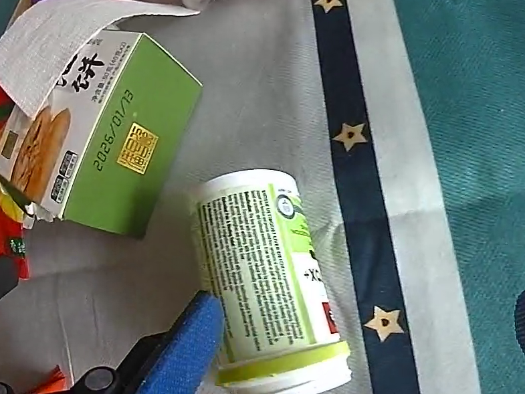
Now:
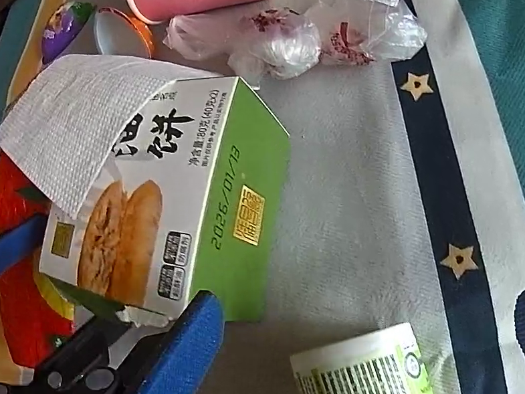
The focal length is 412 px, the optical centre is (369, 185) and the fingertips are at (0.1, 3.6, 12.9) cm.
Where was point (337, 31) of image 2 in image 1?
out of view
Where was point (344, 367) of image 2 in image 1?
[220, 197]
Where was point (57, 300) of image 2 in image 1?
[8, 204]
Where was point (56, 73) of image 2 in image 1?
[38, 11]
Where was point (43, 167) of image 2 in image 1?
[17, 83]
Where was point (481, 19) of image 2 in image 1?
out of view
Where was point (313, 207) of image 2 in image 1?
[232, 99]
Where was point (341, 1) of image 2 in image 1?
out of view
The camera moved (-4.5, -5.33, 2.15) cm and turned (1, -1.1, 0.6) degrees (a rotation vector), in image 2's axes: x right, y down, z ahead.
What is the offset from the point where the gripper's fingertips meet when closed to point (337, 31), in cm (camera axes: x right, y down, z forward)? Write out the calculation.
Same point in image 1: out of view, so can't triangulate
Estimated depth ≈ 18.7 cm
Right of the camera ≈ -1.5 cm
Down from the camera ≈ -7.4 cm
Offset = (right, down, depth) − fingertips = (-1.5, -7.4, 18.7) − (0.1, 3.6, 12.9) = (-1.6, -11.0, 5.8) cm
Between the fingers? no
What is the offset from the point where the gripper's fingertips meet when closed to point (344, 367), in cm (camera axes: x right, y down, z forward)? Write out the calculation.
Same point in image 1: (220, 197)
Lens distortion: too large to triangulate
Estimated depth ≈ 12.9 cm
Right of the camera ≈ -0.9 cm
Down from the camera ≈ 6.1 cm
Offset = (right, down, depth) − fingertips = (-0.9, 6.1, 12.9) − (0.1, 3.6, 12.9) = (-1.0, 2.5, 0.0) cm
Between the fingers? no
